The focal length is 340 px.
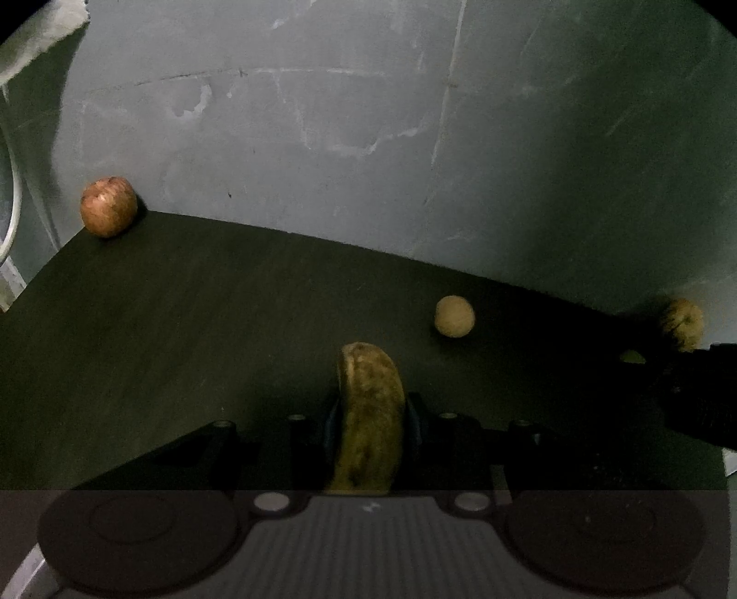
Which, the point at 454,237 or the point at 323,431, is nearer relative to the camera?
the point at 323,431

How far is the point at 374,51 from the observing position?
0.167 metres

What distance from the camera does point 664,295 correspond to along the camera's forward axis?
23.5 centimetres

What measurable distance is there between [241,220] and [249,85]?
12.8cm

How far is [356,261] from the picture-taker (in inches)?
10.55

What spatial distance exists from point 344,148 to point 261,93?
0.077m

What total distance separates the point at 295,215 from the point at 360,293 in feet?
0.313

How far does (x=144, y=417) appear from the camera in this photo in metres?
0.163

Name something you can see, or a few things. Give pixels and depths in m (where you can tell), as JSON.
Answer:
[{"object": "dark table", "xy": [207, 323], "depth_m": 0.213}, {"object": "red apple", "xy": [108, 213], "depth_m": 0.236}, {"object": "striped yellow fruit", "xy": [683, 324]}, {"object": "marbled wall", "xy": [369, 138], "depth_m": 0.215}, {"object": "round tan fruit", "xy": [455, 317], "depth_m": 0.209}, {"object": "green fruit", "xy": [632, 356]}]

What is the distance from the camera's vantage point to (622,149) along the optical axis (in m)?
0.167

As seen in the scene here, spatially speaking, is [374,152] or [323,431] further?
[374,152]

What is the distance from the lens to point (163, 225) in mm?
283

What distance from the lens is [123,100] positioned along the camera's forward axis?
0.670 feet

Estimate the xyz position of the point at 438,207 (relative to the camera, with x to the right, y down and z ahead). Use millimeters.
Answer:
(48, -83, 243)

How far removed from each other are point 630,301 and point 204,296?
36.5 centimetres

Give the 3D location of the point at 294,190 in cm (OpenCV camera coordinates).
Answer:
(-6.4, -10.4, 25.8)

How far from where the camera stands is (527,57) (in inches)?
5.76

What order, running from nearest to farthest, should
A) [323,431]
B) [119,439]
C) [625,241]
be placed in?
[323,431] → [119,439] → [625,241]
